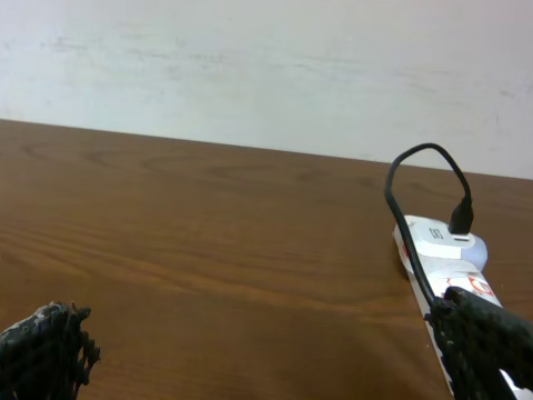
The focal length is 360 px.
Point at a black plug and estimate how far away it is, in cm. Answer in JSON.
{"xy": [463, 216], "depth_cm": 31.6}
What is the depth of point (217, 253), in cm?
37.0
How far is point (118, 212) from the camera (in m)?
0.42
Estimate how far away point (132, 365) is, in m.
0.26
